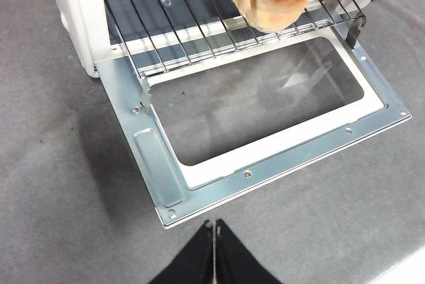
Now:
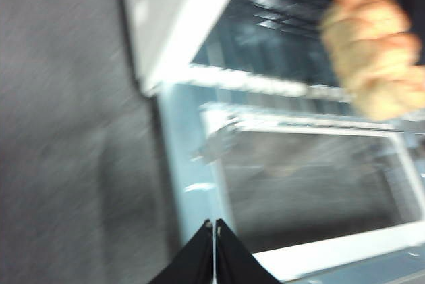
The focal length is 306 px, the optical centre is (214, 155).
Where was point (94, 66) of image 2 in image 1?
[55, 71]
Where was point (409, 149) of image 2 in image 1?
[344, 39]
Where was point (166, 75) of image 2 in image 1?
[96, 59]
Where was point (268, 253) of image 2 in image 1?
[210, 161]
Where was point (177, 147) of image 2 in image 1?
[121, 109]
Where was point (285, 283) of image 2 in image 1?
[226, 177]
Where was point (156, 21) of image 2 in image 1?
[69, 25]
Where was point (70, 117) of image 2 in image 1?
[50, 113]
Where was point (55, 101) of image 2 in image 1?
[36, 106]
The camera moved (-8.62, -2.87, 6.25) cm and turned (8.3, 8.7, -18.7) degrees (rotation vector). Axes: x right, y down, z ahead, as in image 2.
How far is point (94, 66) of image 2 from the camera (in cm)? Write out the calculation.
In image 1: (55, 71)
Lens distortion: small
Corrected for the turn = (55, 71) rotated by (-8.3, -8.7, 18.7) degrees = (31, 56)
Disparity in x = 31 − 94 = -63 px
Pixels from centre = 31 − 214 = -183 px
Depth = (focal length × move right − pixels from centre × move ahead) / disparity = (306 × (-8.62) − (-183) × 6.25) / (-63) = (-2637.72 − (-1143.75)) / (-63) = -1493.97 / (-63) = 23.7 cm
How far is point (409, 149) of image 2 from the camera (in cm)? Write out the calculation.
In image 1: (344, 39)
Lens distortion: small
Corrected for the turn = (344, 39) rotated by (-8.3, -8.7, 18.7) degrees = (310, 127)
Disparity in x = 310 − 409 = -99 px
Pixels from centre = 310 − 214 = 96 px
Depth = (focal length × move right − pixels from centre × move ahead) / disparity = (306 × (-8.62) − 96 × 6.25) / (-99) = (-2637.72 − 600) / (-99) = -3237.72 / (-99) = 32.7 cm
